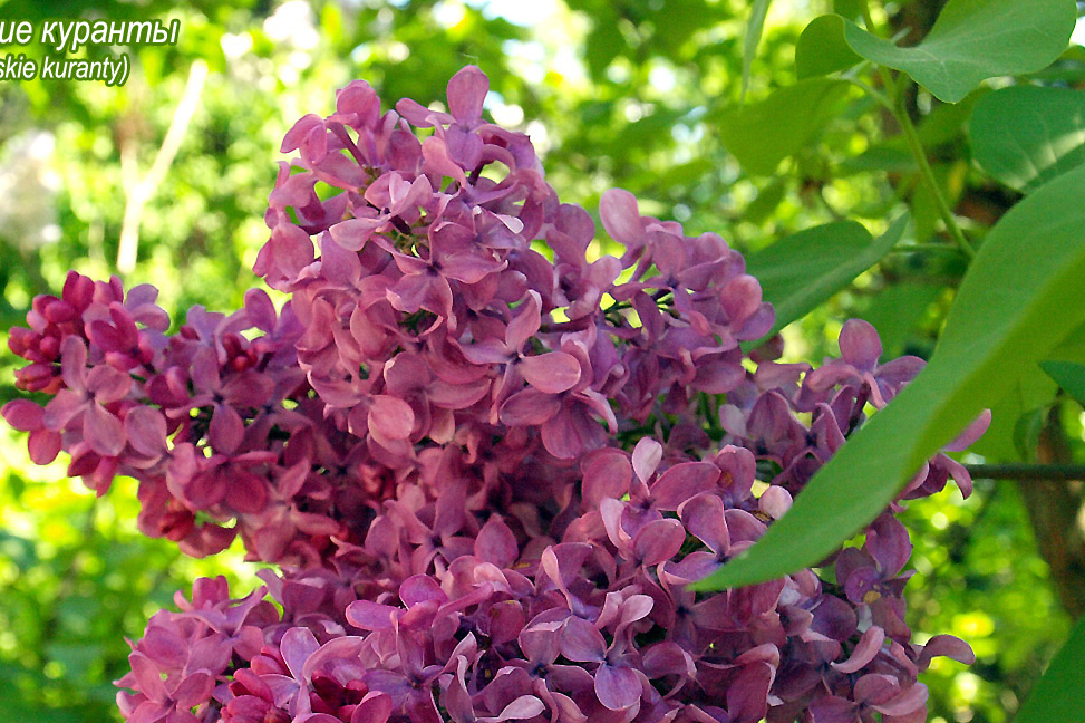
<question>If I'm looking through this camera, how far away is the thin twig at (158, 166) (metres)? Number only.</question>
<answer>1.141</answer>
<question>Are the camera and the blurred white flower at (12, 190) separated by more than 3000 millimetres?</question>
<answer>No.</answer>
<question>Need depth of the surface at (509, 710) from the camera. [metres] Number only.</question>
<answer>0.445</answer>
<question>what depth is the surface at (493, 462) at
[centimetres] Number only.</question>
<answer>49.0</answer>
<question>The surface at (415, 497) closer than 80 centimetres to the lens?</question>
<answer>Yes.</answer>
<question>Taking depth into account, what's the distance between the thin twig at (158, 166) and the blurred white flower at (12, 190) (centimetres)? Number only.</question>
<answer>12.6</answer>
